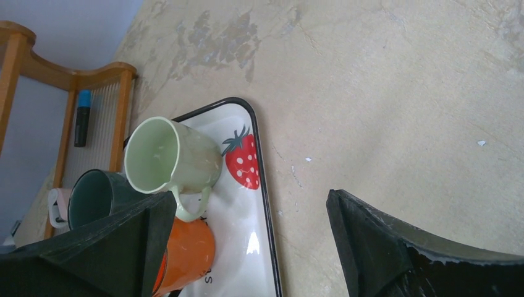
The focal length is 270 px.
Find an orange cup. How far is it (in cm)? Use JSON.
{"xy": [190, 250], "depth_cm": 29.8}
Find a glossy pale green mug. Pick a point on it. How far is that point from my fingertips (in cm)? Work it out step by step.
Where the fingertips would meet: at (252, 196), depth ~ 14.8 cm
Glossy pale green mug: at (184, 162), depth ~ 28.5 cm
Ahead = object depth - fingertip depth = 28.5 - 14.8 = 13.7 cm
Right of the fingertips ~ -8.0 cm
Down from the fingertips ~ -1.3 cm
Distance = sqrt(ahead**2 + right**2 + down**2) = sqrt(13.7**2 + (-8.0)**2 + (-1.3)**2) = 15.9 cm
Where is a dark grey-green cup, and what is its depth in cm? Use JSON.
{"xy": [93, 207], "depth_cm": 36.6}
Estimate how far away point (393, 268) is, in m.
0.078
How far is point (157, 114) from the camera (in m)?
0.439
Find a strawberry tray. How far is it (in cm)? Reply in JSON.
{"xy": [243, 273], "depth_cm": 31.3}
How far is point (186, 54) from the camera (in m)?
0.437
